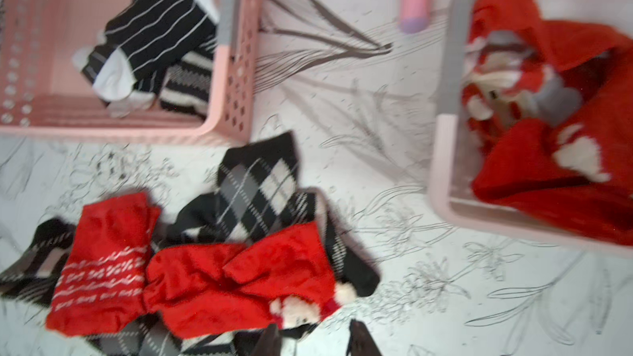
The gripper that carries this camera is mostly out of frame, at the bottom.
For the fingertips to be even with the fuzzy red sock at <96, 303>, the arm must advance 10.7 centimetres.
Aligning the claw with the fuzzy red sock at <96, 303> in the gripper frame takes 19.6 centimetres left and 10.7 centimetres down.
